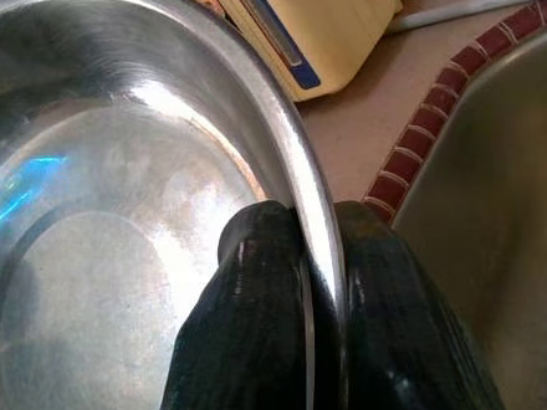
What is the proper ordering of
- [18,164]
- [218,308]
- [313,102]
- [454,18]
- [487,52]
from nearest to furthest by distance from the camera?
[218,308] → [18,164] → [487,52] → [454,18] → [313,102]

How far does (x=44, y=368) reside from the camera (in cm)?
14.3

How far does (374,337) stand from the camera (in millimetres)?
61

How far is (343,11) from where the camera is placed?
0.318m

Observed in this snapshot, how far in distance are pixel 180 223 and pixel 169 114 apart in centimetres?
3.0

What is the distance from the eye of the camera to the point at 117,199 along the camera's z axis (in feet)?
0.466

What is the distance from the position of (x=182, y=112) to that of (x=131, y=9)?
0.030 metres

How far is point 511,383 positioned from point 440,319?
28.4 cm

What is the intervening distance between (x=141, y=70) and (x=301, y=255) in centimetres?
7.9

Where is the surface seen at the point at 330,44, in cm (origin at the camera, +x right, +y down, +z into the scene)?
(3.6, -10.2, 31.1)

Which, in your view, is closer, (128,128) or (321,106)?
(128,128)

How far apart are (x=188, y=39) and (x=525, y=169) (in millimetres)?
284

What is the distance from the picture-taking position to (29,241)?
0.156m

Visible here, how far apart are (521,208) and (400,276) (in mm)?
298

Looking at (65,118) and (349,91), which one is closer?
(65,118)

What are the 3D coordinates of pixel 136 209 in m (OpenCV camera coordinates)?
(-0.039, 0.001, 0.138)

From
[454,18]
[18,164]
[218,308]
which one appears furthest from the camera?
[454,18]

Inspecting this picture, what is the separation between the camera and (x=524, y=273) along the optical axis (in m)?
0.326

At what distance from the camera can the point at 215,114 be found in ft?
0.395

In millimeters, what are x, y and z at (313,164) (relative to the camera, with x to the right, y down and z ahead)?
(6, -7, 79)

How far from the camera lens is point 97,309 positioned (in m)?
0.138

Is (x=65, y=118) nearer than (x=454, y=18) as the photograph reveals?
Yes

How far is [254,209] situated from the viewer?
0.081 meters
